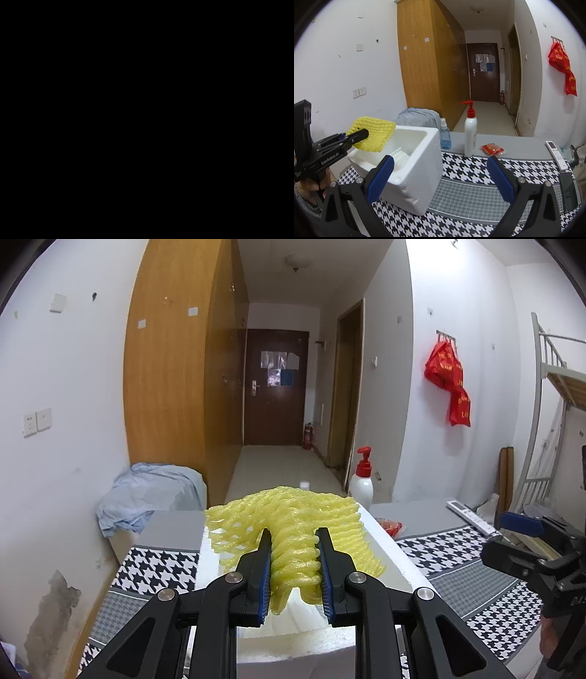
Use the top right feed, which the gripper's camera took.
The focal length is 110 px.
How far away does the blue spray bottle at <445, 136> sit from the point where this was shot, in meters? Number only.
0.435
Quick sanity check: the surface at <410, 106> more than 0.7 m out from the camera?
Yes.
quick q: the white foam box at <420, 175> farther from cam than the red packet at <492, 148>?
No.
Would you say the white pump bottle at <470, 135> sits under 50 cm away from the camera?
Yes.
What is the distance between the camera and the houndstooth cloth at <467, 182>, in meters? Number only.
0.292
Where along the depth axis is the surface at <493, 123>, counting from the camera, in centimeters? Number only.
218.9
